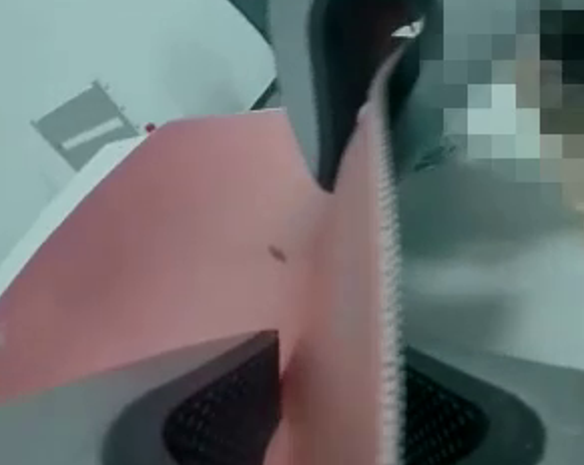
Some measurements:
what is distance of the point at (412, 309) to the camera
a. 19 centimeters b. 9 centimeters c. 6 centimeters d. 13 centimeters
d
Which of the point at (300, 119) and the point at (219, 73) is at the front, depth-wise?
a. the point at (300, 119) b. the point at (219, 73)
a
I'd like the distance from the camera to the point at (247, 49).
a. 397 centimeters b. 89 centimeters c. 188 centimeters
c
